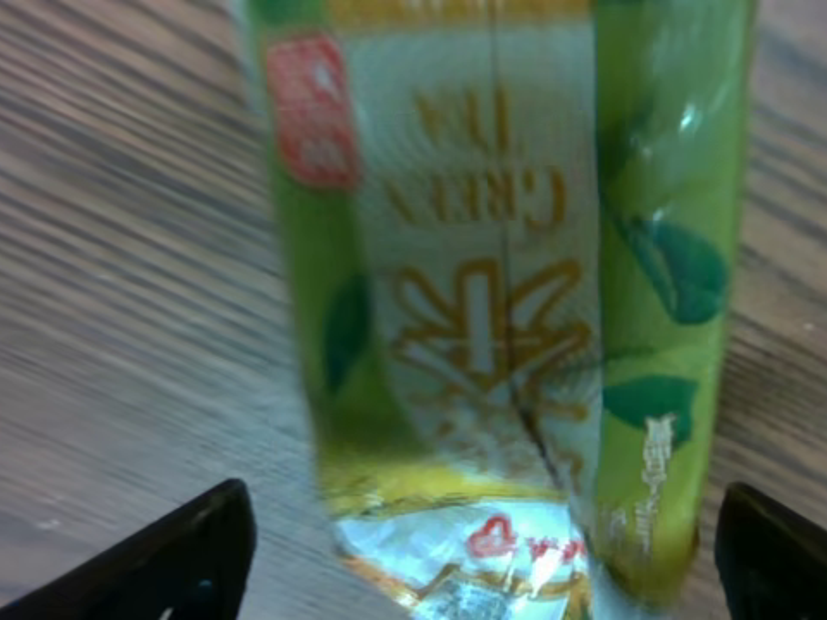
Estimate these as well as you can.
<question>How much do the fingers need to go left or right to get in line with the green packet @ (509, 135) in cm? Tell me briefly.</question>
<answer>Estimate: 0.4 cm right.</answer>
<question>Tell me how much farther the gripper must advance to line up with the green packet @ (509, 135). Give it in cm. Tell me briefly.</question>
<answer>The green packet @ (509, 135): 1.8 cm.</answer>
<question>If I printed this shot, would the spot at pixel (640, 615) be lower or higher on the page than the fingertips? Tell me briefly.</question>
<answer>The spot at pixel (640, 615) is lower in the shot.</answer>
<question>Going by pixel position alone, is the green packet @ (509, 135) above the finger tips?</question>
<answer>Yes.</answer>
